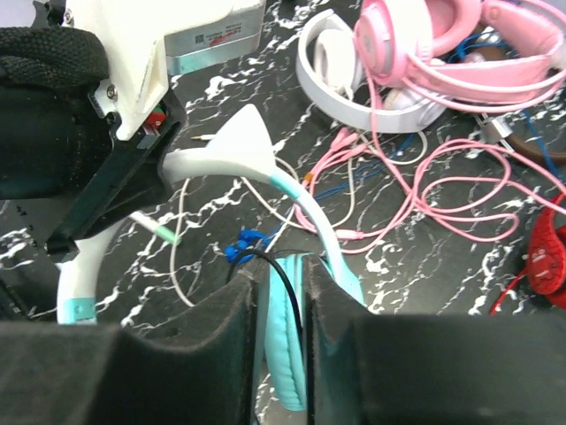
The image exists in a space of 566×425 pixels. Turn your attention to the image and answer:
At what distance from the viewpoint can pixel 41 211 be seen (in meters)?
0.177

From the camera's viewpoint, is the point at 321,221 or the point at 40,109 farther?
the point at 321,221

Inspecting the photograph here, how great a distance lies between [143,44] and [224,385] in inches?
4.39

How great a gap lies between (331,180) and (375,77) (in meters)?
0.128

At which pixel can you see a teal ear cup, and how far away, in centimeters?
(286,336), 19.3 centimeters

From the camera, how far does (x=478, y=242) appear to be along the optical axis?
0.433 meters

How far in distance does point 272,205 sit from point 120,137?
32.3cm

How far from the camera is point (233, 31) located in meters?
0.137

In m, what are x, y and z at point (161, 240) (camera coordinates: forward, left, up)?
(0.466, 0.144, -0.034)

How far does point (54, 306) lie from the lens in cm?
45.3

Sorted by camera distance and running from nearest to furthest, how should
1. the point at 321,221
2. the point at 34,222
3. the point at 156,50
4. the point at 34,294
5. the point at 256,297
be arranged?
the point at 256,297, the point at 156,50, the point at 34,222, the point at 321,221, the point at 34,294

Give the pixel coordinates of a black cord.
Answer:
(292,299)

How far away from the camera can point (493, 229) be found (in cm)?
43.5

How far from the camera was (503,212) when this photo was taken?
0.441m

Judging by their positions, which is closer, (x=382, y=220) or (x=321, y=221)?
(x=321, y=221)

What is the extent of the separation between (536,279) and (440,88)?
0.713ft

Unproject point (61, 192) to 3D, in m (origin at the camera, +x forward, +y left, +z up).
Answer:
(0.168, 0.094, 0.008)

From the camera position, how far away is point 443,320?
3.3cm

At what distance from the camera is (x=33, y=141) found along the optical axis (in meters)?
0.145
